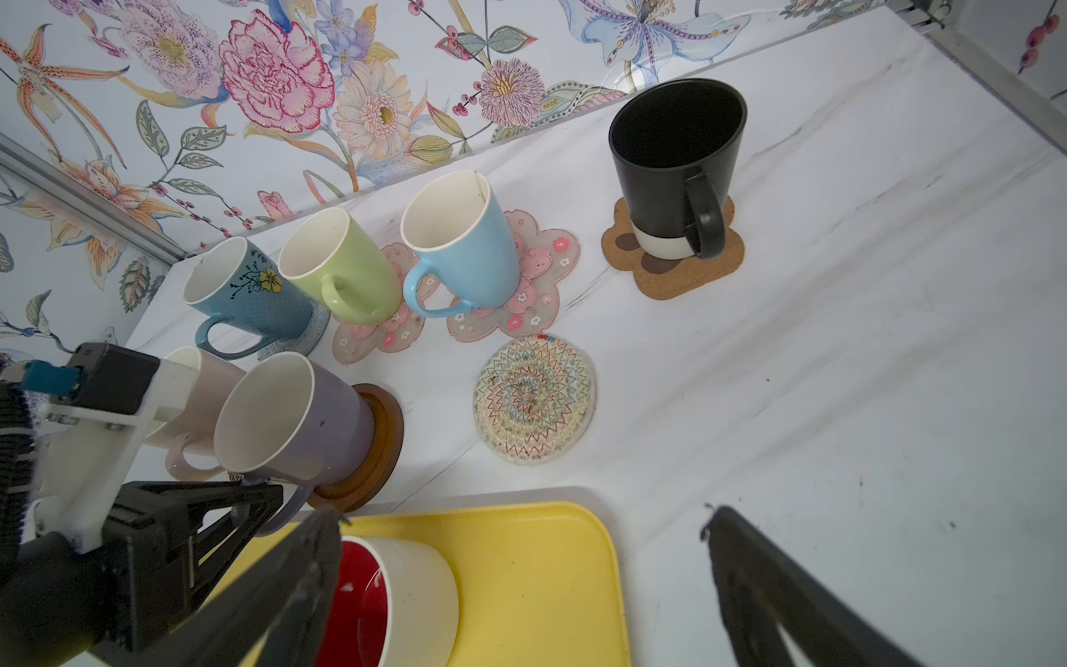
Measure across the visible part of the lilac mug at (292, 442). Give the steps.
Actual size ≈ 10.4 cm
Opposite edges: (243, 377), (324, 484)
Apparent size = √((324 − 243)² + (484 − 377)²) = 134 px
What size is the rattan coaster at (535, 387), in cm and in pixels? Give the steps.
Actual size ≈ 10.2 cm
Opposite edges: (495, 452), (572, 347)
Apparent size = √((572 − 495)² + (452 − 347)²) = 130 px
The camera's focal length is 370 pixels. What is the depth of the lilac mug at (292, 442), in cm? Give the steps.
Depth = focal length × actual size / apparent size = 370 × 10.4 / 134 = 28.7 cm
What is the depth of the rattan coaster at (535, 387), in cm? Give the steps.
Depth = focal length × actual size / apparent size = 370 × 10.2 / 130 = 29.0 cm
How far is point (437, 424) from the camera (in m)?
0.336
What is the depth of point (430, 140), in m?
0.562
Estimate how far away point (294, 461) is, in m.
0.270
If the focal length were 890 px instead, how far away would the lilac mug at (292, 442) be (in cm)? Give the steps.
Depth = focal length × actual size / apparent size = 890 × 10.4 / 134 = 69.1 cm
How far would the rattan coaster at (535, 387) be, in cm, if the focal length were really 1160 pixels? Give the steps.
Depth = focal length × actual size / apparent size = 1160 × 10.2 / 130 = 91.0 cm
